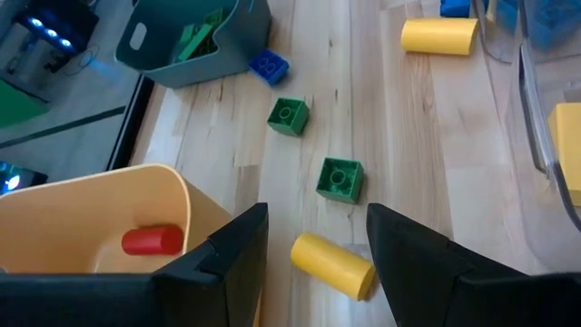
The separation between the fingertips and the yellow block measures 5 inches.
